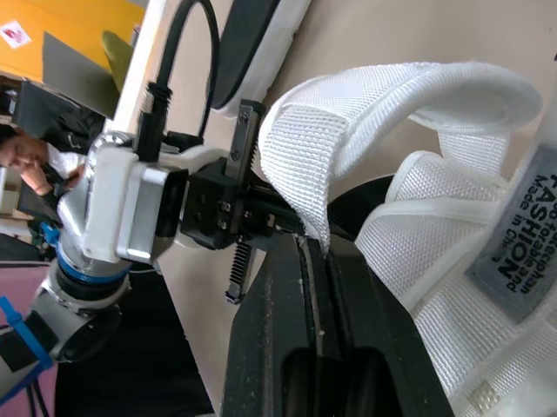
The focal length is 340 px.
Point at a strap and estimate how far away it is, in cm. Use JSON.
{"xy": [301, 156], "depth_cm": 8.1}
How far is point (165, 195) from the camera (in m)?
0.141
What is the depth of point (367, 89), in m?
0.081
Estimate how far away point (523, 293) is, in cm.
8.5
